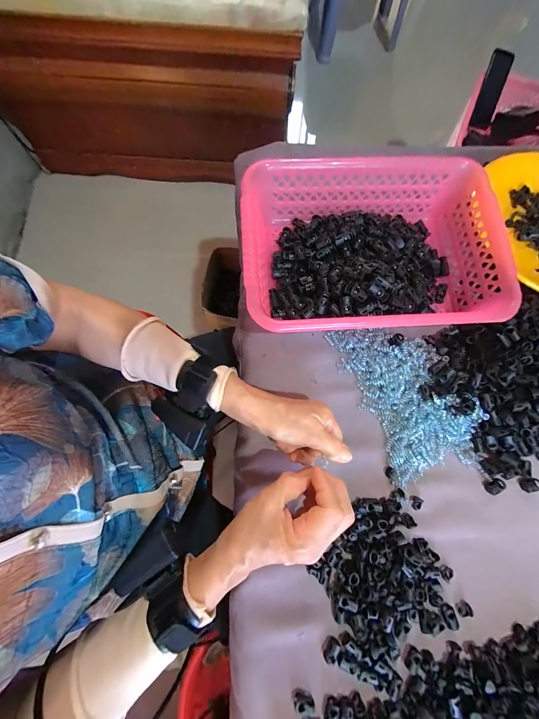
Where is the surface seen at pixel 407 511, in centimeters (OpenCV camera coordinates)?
(16.1, 17.7, 31.5)

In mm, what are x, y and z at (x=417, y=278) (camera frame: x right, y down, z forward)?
(193, -106, 353)

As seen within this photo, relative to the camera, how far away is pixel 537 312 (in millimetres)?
331

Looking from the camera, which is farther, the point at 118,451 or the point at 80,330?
the point at 118,451

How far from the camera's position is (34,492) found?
0.617ft

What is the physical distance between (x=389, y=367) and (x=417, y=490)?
0.149 metres

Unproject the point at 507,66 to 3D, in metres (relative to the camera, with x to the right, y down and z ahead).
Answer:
(0.591, -0.727, 0.672)

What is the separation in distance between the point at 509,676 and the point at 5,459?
49.4cm

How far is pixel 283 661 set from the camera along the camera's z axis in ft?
0.932

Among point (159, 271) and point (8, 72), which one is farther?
point (159, 271)

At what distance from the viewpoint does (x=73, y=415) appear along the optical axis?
0.239 meters

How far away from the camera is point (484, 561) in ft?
1.022

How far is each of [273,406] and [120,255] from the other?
48.06 inches

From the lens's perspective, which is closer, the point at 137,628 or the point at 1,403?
the point at 1,403

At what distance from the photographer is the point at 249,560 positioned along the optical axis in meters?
0.233

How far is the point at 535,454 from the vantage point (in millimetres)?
334

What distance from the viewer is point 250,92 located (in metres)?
0.687

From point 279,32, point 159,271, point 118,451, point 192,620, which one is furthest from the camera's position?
point 159,271

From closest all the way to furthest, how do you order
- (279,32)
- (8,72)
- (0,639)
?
(0,639) < (279,32) < (8,72)

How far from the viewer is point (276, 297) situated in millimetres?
354

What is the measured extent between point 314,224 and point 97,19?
674 millimetres

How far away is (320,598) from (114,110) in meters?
1.166

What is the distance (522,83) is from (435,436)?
3.171 ft
